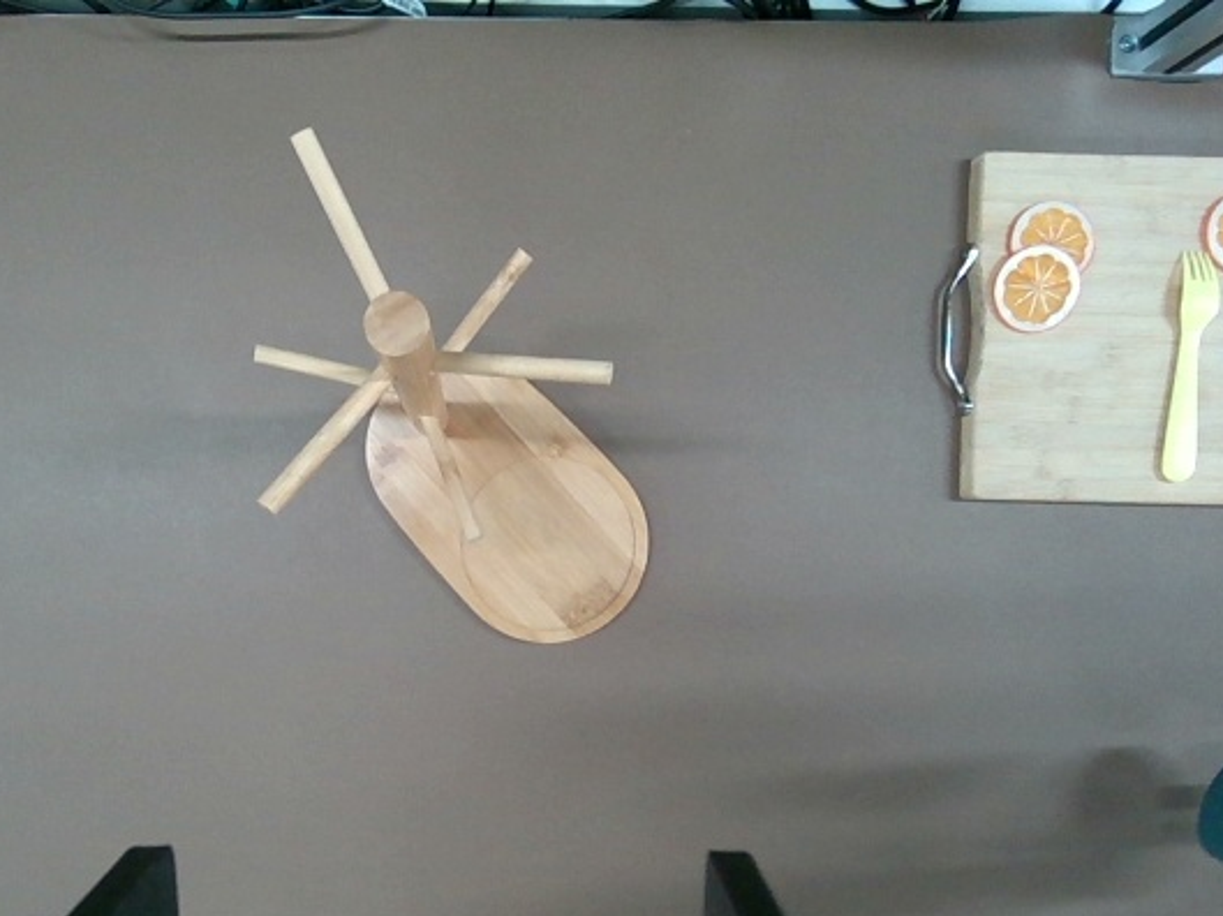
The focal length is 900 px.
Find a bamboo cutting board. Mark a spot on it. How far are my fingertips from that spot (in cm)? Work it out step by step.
Where the fingertips would meet: pixel (441, 904), depth: about 16.4 cm
Bamboo cutting board: pixel (1062, 426), depth: about 61.6 cm
Ahead = object depth - fingertip depth = 61.6 - 16.4 = 45.2 cm
Right of the fingertips: about 40.2 cm
Down from the fingertips: about -15.8 cm
Total distance = sqrt(ahead^2 + right^2 + down^2) = sqrt(45.2^2 + 40.2^2 + (-15.8)^2) = 62.5 cm
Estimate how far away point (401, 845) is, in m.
0.63
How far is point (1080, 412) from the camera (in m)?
0.62
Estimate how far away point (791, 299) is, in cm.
62.3
